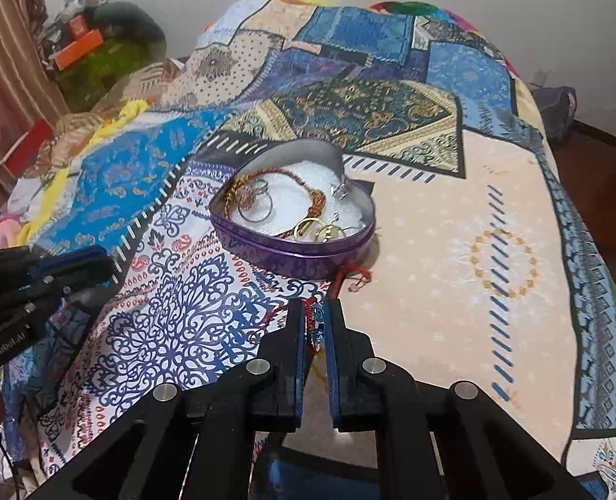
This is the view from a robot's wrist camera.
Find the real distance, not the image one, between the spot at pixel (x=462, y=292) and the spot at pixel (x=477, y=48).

65 cm

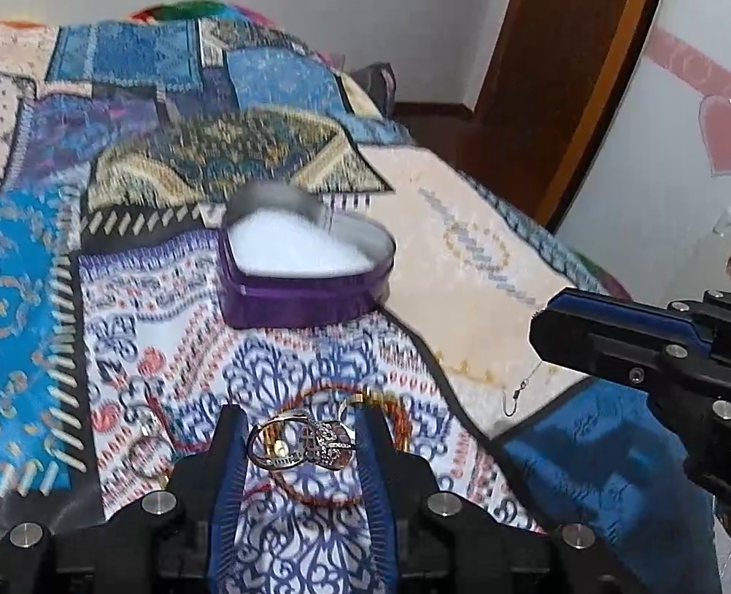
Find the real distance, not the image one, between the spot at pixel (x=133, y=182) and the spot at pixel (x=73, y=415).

17 cm

